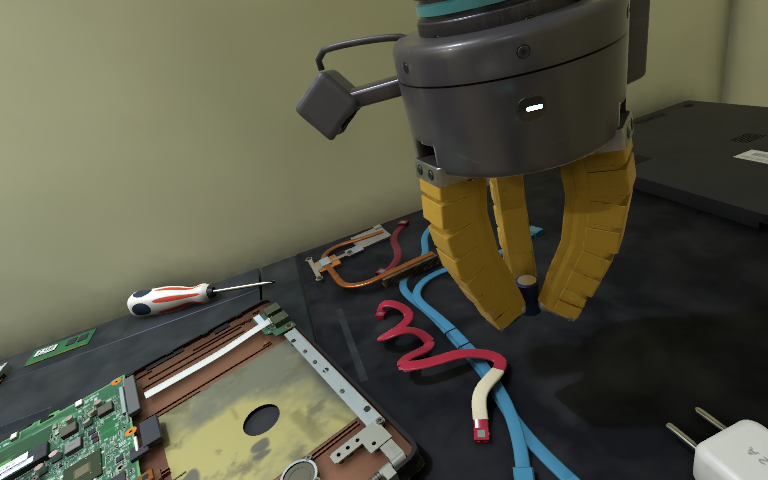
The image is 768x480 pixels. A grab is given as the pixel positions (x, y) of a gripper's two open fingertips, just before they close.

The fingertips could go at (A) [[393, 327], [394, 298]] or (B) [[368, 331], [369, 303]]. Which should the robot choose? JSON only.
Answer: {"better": "A", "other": "slips"}

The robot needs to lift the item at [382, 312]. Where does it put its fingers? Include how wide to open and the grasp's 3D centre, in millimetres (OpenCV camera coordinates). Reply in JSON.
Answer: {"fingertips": [[391, 332], [393, 294]], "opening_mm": 55, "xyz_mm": [8, 65, 380]}

